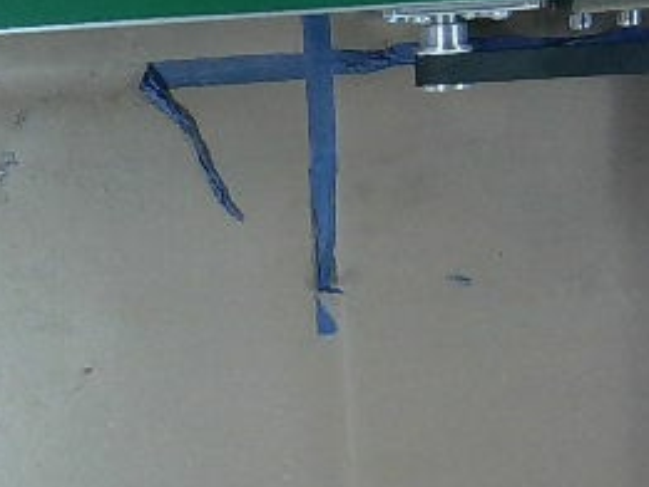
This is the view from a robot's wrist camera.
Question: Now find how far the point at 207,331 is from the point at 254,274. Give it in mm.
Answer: 28 millimetres

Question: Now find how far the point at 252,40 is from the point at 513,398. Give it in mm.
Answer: 168 millimetres

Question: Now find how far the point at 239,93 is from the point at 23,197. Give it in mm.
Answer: 89 millimetres

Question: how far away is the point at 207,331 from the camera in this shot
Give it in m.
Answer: 0.437 metres

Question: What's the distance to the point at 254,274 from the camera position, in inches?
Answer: 17.1 inches

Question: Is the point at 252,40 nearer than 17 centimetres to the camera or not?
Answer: No

